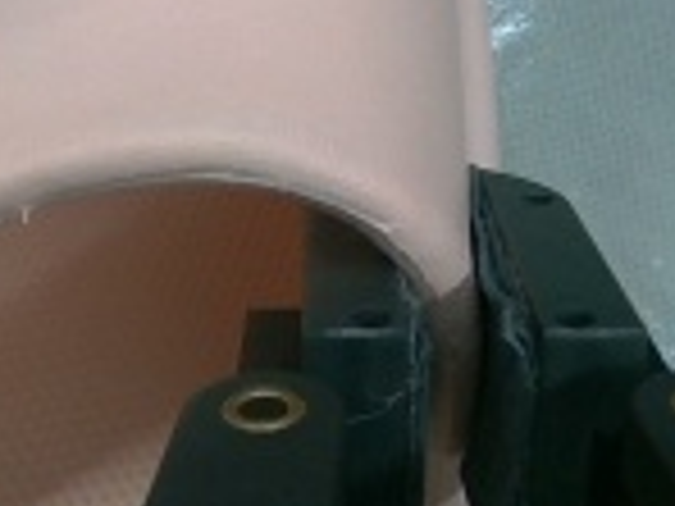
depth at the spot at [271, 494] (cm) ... 6.8
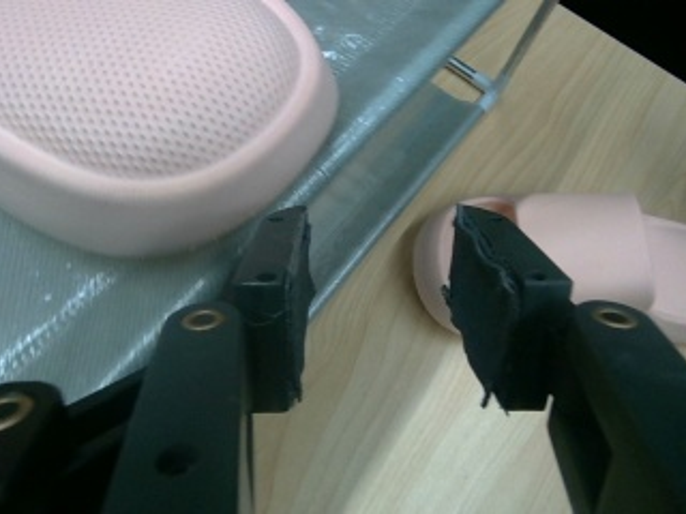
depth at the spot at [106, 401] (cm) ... 6.9
